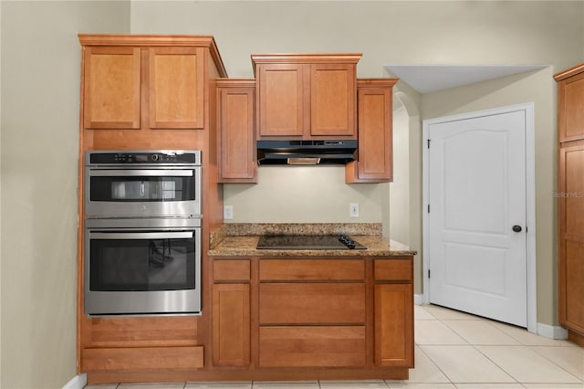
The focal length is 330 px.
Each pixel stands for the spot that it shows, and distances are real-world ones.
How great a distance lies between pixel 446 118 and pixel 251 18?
2339 millimetres

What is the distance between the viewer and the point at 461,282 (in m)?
3.61

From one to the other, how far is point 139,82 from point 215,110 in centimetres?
57

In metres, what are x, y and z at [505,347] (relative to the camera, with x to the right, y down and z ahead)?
(1.84, 1.32, 2.81)

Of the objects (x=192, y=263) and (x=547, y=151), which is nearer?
(x=192, y=263)

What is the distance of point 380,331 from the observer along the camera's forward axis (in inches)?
87.1

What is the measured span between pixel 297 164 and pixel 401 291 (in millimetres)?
1354

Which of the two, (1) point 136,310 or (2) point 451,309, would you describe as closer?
(1) point 136,310

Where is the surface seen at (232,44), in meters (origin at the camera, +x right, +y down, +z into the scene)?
(-0.54, -1.37, 2.97)

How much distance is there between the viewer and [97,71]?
2.19 metres

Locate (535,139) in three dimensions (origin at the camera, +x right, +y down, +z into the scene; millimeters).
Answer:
(2290, -520, 3068)

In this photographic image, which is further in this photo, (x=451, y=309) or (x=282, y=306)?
(x=451, y=309)

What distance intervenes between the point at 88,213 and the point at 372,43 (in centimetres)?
272

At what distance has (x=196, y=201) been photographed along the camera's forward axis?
2178 millimetres

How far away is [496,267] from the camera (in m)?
3.36

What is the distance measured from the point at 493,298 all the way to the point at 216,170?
308 cm

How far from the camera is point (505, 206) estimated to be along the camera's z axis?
328 cm

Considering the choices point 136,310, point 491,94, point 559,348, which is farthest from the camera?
point 491,94

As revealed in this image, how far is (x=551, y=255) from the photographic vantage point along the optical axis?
9.82ft

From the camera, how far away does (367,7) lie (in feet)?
9.84

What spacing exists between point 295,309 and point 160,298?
904mm

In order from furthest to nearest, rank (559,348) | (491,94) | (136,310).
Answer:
(491,94), (559,348), (136,310)

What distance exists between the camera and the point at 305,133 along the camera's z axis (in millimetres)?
2498
